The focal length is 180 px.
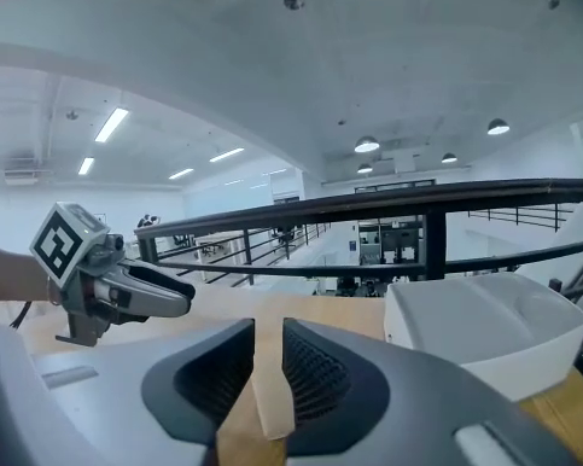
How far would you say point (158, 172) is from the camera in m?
5.045

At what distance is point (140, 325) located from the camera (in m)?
0.334

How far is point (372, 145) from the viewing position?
3.428 meters

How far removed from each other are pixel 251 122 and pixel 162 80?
4.446 feet

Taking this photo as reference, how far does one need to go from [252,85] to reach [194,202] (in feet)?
14.654

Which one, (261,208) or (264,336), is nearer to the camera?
(264,336)

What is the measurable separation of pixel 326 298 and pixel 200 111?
2.097 meters

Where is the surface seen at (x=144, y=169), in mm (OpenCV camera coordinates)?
(-4772, -2101, 4656)

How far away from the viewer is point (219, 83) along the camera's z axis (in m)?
1.622

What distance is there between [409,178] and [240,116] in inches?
220.94

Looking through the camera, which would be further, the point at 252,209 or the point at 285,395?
the point at 252,209

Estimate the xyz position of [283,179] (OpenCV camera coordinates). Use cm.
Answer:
(-23.5, -159.9, 529.0)

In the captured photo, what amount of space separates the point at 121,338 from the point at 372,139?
4234 millimetres

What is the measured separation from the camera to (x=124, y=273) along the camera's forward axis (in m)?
0.159

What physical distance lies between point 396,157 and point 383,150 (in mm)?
473

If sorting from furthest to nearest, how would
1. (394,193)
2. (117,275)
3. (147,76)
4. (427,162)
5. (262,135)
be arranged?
(427,162) → (262,135) → (147,76) → (394,193) → (117,275)

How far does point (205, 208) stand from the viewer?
5.484 metres

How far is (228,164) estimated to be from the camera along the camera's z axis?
532.9 cm

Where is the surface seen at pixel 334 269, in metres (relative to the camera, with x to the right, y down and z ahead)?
(0.143, 0.120, 0.589)

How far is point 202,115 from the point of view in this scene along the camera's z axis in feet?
5.366

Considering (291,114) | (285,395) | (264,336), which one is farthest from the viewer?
(291,114)

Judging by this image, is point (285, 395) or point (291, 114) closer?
point (285, 395)

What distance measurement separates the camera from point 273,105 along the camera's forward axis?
2.741 meters
